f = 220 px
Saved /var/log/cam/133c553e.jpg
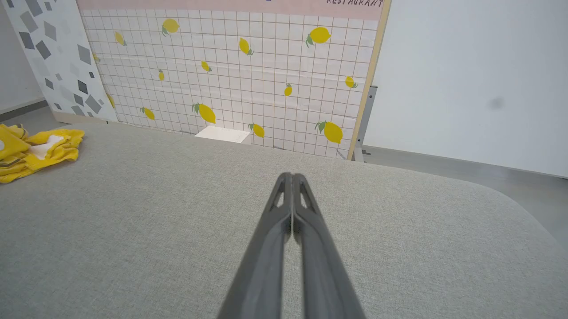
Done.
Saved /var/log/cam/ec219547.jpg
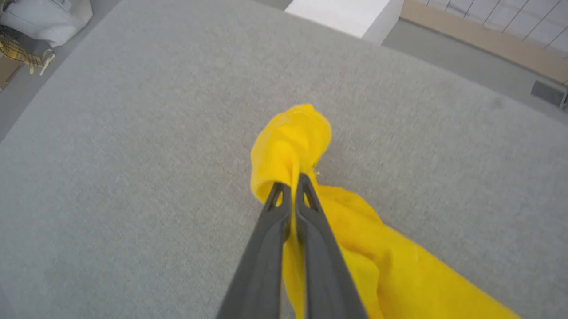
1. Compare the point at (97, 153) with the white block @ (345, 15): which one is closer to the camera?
point at (97, 153)
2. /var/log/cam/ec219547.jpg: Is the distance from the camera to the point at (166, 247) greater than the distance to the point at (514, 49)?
no
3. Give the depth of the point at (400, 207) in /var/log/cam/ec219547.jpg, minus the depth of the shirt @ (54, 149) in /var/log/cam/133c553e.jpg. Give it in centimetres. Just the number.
-20.3
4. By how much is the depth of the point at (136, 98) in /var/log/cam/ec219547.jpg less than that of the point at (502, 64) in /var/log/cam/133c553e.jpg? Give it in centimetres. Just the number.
52.7
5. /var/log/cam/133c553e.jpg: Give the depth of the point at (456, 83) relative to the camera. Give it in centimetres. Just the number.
85.7
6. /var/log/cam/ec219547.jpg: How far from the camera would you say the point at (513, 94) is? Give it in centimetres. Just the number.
53.3
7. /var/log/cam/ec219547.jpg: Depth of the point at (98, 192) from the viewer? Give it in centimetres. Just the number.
22.5
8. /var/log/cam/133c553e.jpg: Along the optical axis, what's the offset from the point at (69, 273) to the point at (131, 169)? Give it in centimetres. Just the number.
15.1
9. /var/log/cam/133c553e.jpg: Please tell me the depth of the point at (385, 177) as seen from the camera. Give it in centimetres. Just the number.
40.9
